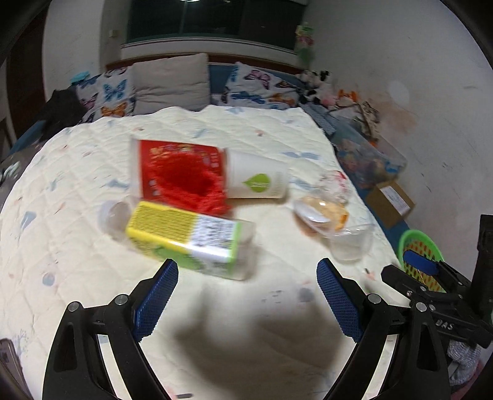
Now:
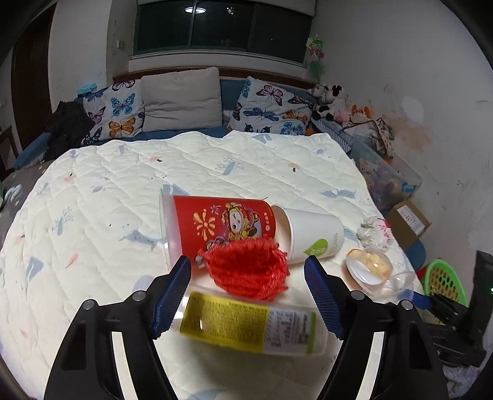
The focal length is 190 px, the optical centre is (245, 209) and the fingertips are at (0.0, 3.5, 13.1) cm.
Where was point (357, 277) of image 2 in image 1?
[305, 216]
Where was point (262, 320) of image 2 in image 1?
[189, 223]
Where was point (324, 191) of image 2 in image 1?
[286, 152]
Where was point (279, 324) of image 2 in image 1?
[204, 227]
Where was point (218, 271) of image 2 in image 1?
[159, 182]
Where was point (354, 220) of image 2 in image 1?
[314, 176]
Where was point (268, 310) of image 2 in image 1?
[197, 216]
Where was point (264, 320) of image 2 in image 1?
[191, 223]
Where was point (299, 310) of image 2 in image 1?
[225, 219]
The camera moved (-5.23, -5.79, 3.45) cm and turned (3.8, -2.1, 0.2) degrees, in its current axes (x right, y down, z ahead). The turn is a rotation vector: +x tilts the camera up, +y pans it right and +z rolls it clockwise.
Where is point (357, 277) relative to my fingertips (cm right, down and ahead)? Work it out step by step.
In image 1: (305, 216)
Lens distortion: too large to triangulate
Estimated depth: about 19.0 cm
Right of the camera: about 13.5 cm
Down from the camera: about 8.2 cm
From the fingertips = (right, down, depth) - fingertips = (13.5, 8.2, 19.0) - (0.0, 3.5, 13.1) = (13.5, 4.7, 5.9) cm
Between the fingers? no
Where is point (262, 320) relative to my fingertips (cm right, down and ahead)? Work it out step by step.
In image 1: (189, 223)
Lens distortion: too large to triangulate
Estimated depth: about 11.9 cm
Right of the camera: about 1.2 cm
Down from the camera: about 8.0 cm
From the fingertips = (right, down, depth) - fingertips = (1.2, 8.0, 11.9) - (0.0, 3.5, 13.1) = (1.2, 4.5, -1.2) cm
Between the fingers? no
